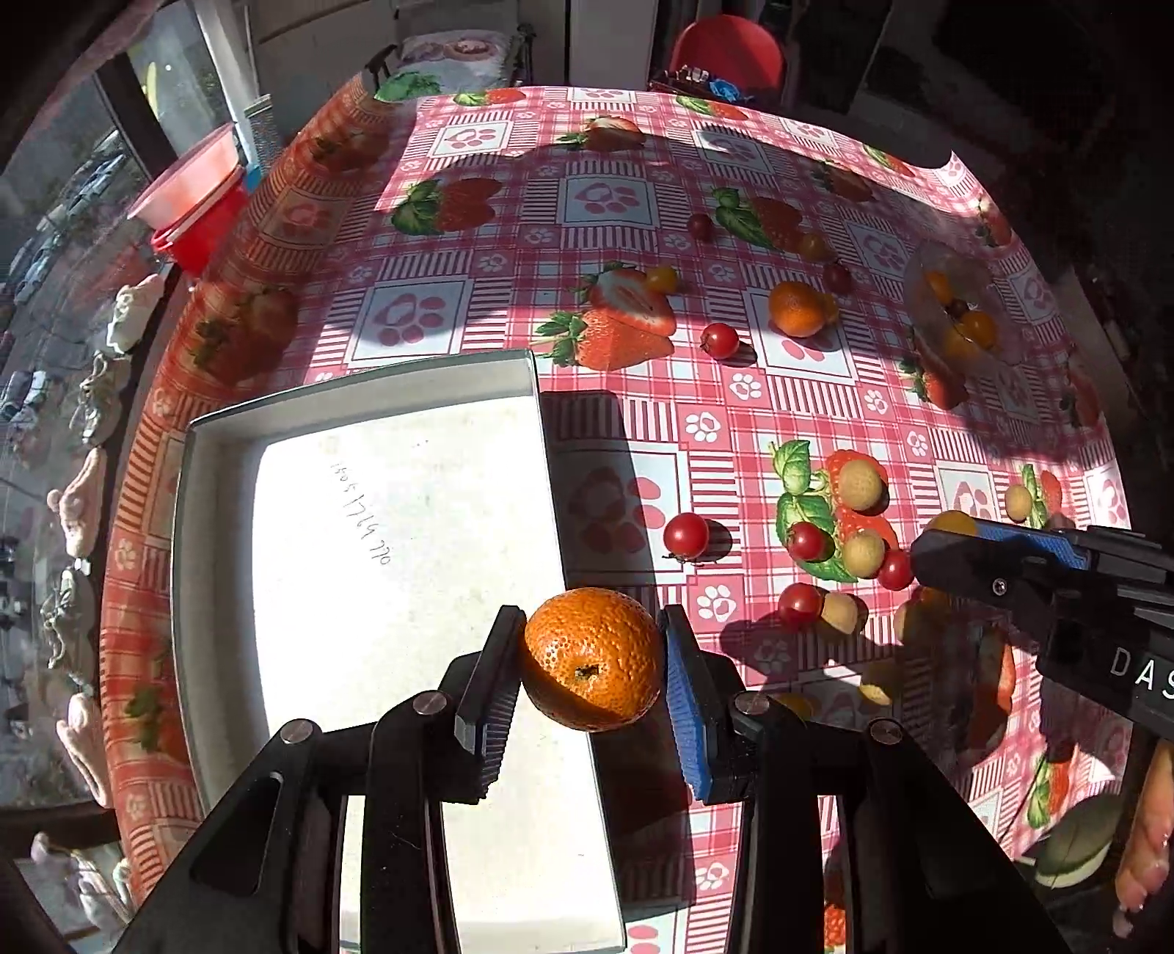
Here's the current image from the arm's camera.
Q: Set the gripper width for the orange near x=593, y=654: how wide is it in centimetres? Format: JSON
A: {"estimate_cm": 3.3}
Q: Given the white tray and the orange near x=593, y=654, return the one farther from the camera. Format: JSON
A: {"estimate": "white tray"}
